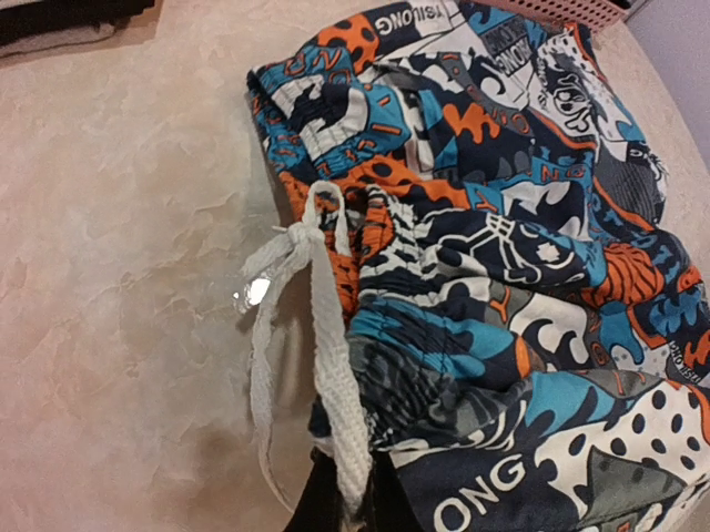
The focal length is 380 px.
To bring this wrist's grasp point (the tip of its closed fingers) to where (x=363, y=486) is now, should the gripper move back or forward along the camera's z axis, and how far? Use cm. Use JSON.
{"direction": "back", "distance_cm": 2.1}

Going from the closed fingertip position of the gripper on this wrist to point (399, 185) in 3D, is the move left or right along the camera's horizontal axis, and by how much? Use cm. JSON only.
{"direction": "right", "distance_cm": 2.7}

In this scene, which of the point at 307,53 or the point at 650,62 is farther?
the point at 650,62

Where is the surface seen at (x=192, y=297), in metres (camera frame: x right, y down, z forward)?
(-0.088, 0.021, 0.196)

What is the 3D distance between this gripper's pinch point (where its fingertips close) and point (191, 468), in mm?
129

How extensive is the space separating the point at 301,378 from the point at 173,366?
0.070 metres

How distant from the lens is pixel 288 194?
0.228 metres

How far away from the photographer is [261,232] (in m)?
0.217

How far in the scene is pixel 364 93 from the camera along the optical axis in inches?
8.53

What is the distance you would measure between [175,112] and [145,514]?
25.0cm

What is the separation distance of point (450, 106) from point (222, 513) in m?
0.296

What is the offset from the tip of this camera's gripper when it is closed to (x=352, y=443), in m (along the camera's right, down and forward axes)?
(0.000, -0.014, -0.018)

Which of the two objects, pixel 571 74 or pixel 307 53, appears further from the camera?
pixel 571 74

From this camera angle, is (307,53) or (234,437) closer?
(234,437)

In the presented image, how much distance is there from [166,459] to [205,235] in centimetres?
12.8

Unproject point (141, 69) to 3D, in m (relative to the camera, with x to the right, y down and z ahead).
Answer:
(-0.157, -0.142, 0.226)

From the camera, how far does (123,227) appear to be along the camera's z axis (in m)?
0.195

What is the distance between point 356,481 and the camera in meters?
0.072

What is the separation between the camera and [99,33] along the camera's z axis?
0.700 feet

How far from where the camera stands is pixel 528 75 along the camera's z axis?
0.311m

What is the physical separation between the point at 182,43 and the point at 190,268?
183 mm

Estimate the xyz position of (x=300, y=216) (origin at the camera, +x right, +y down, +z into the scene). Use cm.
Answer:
(-2.8, -2.4, 20.1)

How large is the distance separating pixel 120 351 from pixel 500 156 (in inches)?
11.25

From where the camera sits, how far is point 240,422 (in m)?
0.183

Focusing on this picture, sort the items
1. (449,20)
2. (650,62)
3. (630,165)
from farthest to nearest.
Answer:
(650,62) > (630,165) > (449,20)

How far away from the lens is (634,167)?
0.329 metres

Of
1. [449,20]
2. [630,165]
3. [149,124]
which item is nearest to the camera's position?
[149,124]
